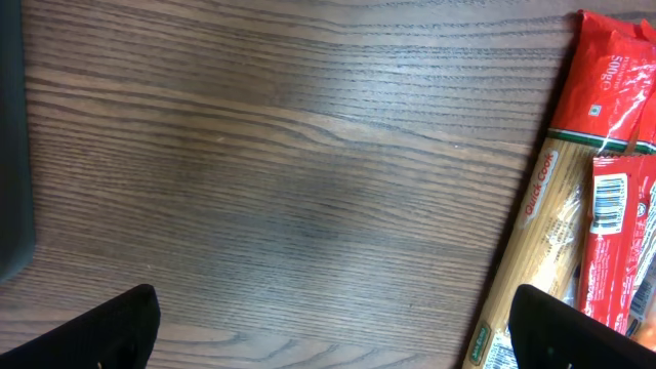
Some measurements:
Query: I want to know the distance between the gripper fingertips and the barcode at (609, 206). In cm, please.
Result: 17.2 centimeters
